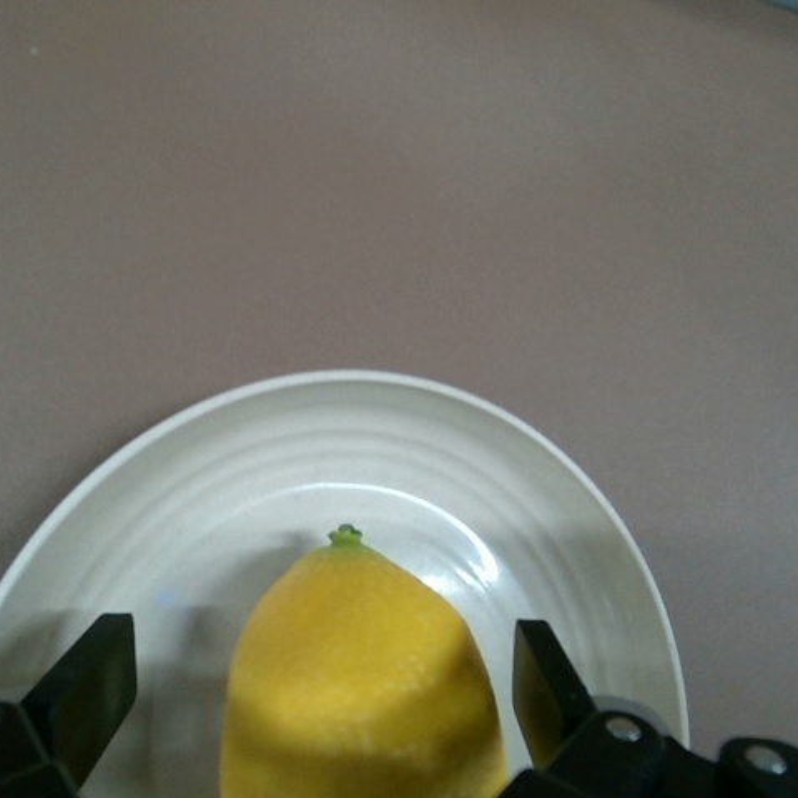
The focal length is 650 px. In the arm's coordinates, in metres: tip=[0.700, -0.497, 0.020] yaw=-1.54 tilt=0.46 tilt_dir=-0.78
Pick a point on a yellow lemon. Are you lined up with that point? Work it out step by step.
Yellow lemon: pixel (361, 680)
Spot straight below the gripper: (325, 649)
Offset right in the image ≈ -0.005 m (measured in the arm's xy plane; from this camera angle, the point appears right of the landing spot)
Offset up in the image ≈ 0.000 m
Image right, in the arm's axes = (cos(yaw), sin(yaw)) = (cos(-1.54), sin(-1.54)) = (0.031, -1.000)
Image up, in the arm's axes = (-sin(yaw), cos(yaw)) = (1.000, 0.031)
Move = offset right × image right + offset up × image up = -0.005 × (0.031, -1.000) + 0.000 × (1.000, 0.031) = (0.000, 0.005) m
Target = tip + move = (0.700, -0.497) + (0.000, 0.005) = (0.700, -0.492) m
Distance to move = √(0.000² + 0.005²) = 0.005 m
Lined up (within 0.02 m)? 0.005 < 0.02, so yes
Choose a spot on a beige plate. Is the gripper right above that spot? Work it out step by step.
Beige plate: pixel (326, 384)
Spot straight below the gripper: (325, 649)
Offset right in the image ≈ -0.002 m
Offset up in the image ≈ 0.068 m
Image right, in the arm's axes = (cos(yaw), sin(yaw)) = (cos(-1.54), sin(-1.54)) = (0.031, -1.000)
Image up, in the arm's axes = (-sin(yaw), cos(yaw)) = (1.000, 0.031)
Move = offset right × image right + offset up × image up = -0.002 × (0.031, -1.000) + 0.068 × (1.000, 0.031) = (0.068, 0.004) m
Target = tip + move = (0.700, -0.497) + (0.068, 0.004) = (0.768, -0.493) m
Distance to move = √(0.068² + 0.004²) = 0.068 m
Lined up (within 0.02 m)? 0.068 ≥ 0.02, so no
